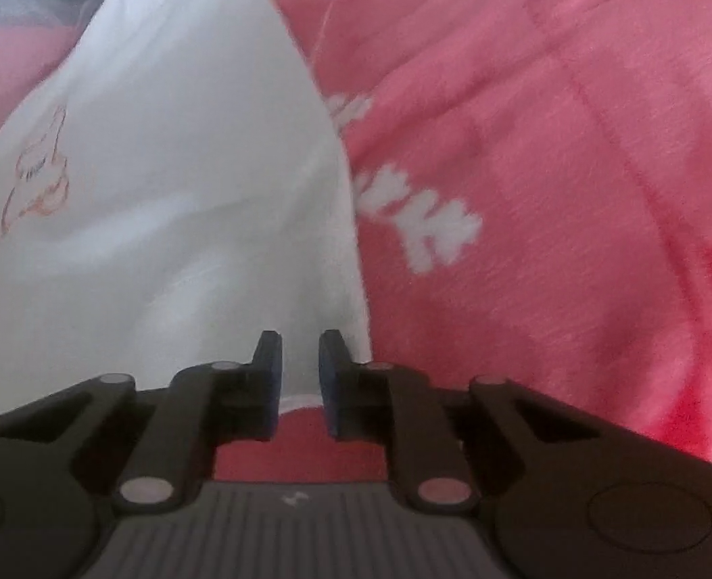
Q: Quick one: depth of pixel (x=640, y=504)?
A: Pixel (x=640, y=504) is at a depth of 2.1 inches.
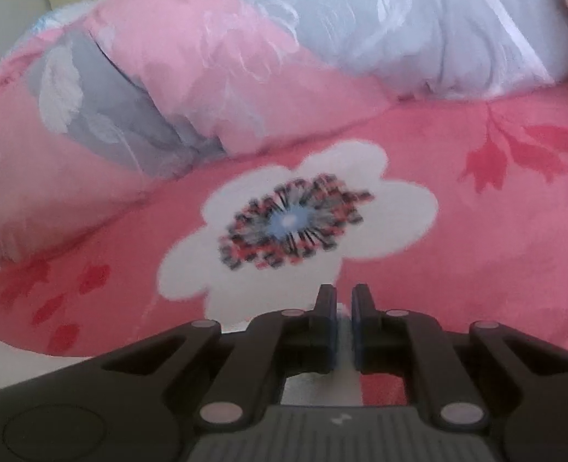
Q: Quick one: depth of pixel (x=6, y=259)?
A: Pixel (x=6, y=259) is at a depth of 21.2 inches.
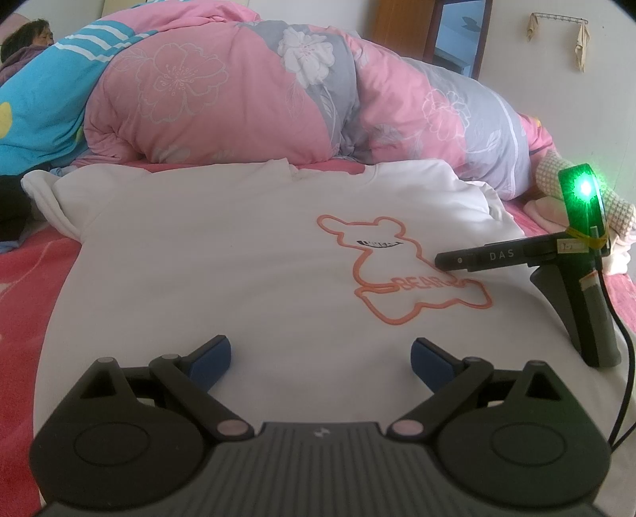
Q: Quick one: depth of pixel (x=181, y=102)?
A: Pixel (x=181, y=102) is at a depth of 12.1 inches.
